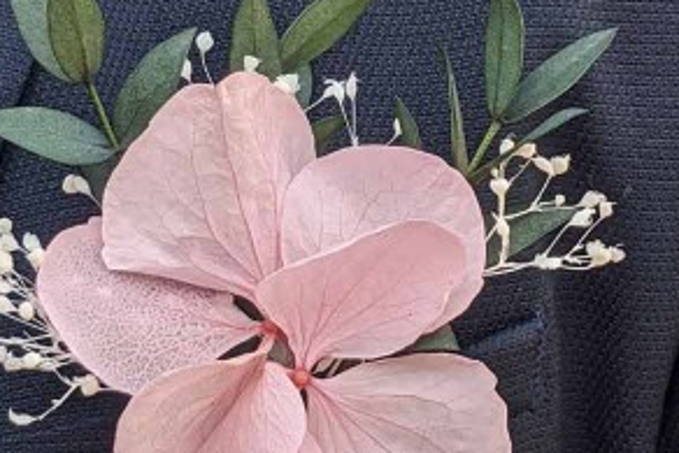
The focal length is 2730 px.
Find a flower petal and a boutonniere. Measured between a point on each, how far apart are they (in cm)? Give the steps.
Flower petal: pixel (208, 184), depth ≈ 37.0 cm
Boutonniere: pixel (277, 296), depth ≈ 36.6 cm
Gap across the image ≈ 1.8 cm
Depth gap = 37.0 - 36.6 = 0.4 cm
Distance = √(gap across the image² + depth gap²) = √(1.8² + 0.4²) = 1.8 cm
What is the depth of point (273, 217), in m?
0.37
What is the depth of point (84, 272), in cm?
37.4
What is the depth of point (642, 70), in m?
0.41
